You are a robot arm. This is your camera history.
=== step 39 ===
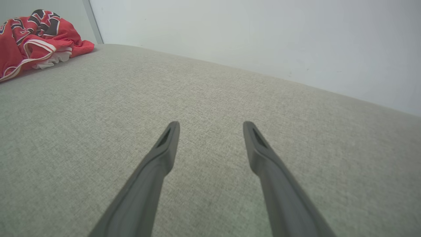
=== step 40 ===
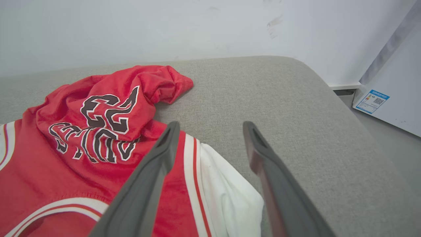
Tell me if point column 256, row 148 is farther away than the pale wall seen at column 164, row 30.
nope

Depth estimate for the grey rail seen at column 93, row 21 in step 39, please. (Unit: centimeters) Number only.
81.4

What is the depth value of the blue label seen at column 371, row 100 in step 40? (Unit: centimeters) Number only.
68.8

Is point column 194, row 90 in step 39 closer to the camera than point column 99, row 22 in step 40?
yep

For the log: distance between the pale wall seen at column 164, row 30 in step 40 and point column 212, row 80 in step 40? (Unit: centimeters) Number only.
32.3

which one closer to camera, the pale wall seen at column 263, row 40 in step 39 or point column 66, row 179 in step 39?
point column 66, row 179 in step 39

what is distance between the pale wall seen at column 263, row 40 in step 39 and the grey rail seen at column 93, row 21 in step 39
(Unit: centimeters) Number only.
89.3

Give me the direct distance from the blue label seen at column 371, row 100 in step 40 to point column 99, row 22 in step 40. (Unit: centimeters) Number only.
111.6

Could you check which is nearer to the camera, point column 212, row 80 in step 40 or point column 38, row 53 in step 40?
point column 212, row 80 in step 40

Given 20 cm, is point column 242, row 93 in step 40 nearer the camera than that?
nope

